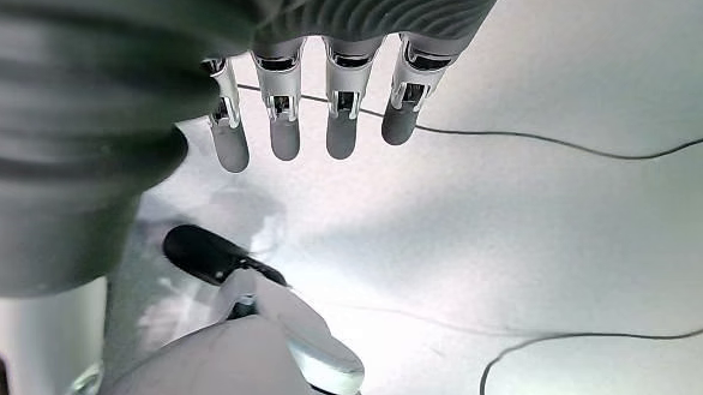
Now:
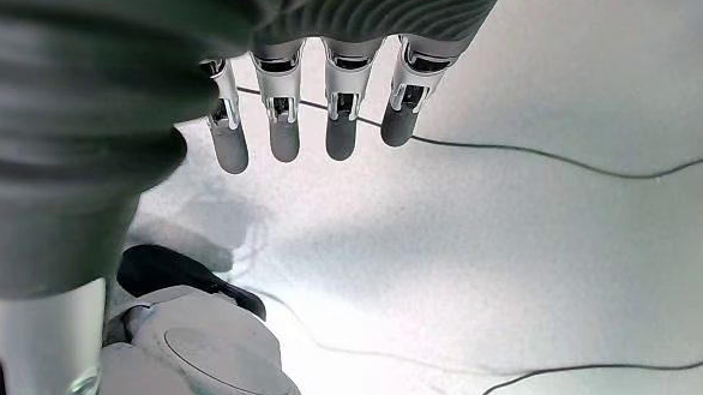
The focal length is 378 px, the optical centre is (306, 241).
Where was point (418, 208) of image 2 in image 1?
[422, 192]
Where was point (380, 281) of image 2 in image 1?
[388, 258]
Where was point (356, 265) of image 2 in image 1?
[366, 244]
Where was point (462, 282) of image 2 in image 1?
[463, 258]
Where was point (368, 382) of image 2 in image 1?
[377, 345]
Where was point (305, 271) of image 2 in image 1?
[320, 250]
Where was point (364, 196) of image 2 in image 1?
[372, 182]
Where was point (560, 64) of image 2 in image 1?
[562, 51]
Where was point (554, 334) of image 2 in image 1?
[549, 305]
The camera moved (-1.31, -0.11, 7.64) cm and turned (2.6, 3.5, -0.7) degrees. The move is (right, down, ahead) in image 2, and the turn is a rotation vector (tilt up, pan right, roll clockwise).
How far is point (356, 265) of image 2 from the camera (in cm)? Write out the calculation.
Match in image 1: (366, 244)
Lens distortion: small
With the camera's turn undone = (366, 244) rotated by (-2.6, -3.5, 0.7) degrees = (342, 262)
Disparity in x = 342 - 356 = -14 px
Pixels from centre = 342 - 306 = 36 px
Depth = (focal length * move right - pixels from centre * move ahead) / disparity = (378 * (-1.31) - 36 * 7.64) / (-14) = (-495.18 - 275.04) / (-14) = -770.22 / (-14) = 55.0 cm
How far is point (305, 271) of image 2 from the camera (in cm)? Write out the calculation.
Match in image 1: (320, 250)
Lens distortion: small
With the camera's turn undone = (320, 250) rotated by (-2.6, -3.5, 0.7) degrees = (297, 267)
Disparity in x = 297 - 305 = -8 px, too small to triangulate
Depth: about 53.7 cm
